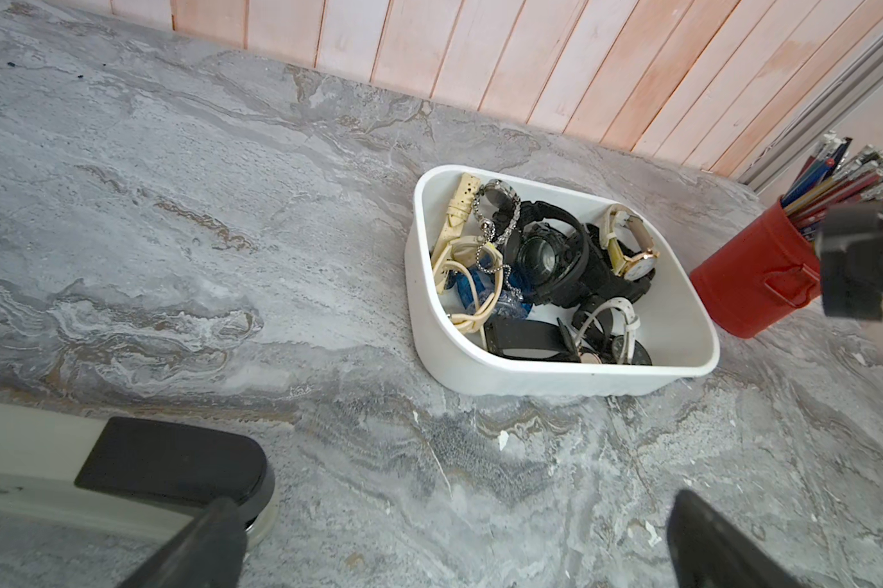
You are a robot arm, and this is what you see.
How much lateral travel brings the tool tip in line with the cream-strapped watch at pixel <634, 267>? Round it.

right: 15 cm

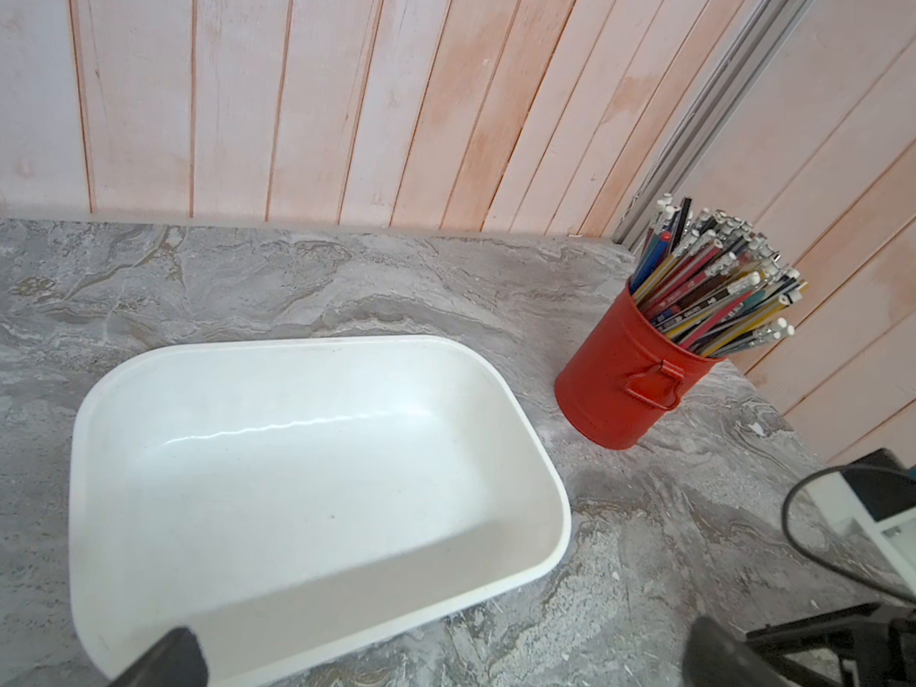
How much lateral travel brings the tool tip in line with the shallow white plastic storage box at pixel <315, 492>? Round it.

left: 8 cm

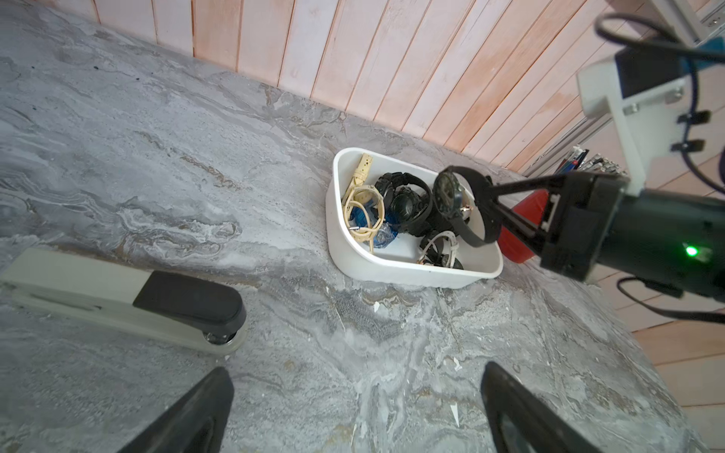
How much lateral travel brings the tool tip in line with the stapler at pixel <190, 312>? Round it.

left: 11 cm

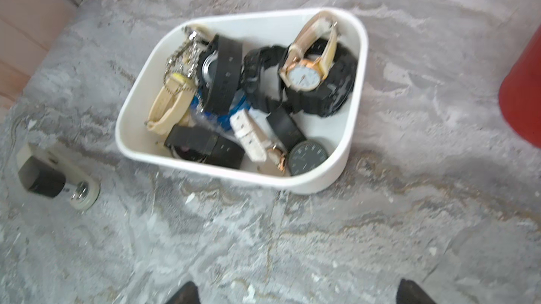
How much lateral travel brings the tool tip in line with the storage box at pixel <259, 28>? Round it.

left: 5 cm

